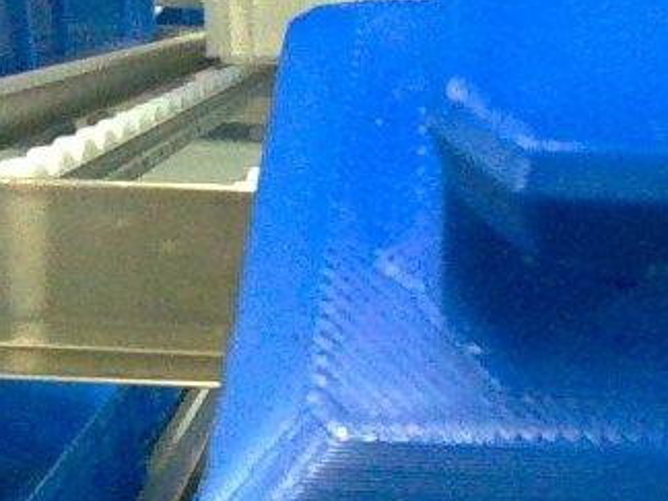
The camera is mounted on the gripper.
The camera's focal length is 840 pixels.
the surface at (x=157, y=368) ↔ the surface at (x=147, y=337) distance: 0.015m.
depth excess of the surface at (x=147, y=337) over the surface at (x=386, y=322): 0.342m.
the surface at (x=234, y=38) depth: 1.032m.
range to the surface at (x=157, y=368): 0.402m.
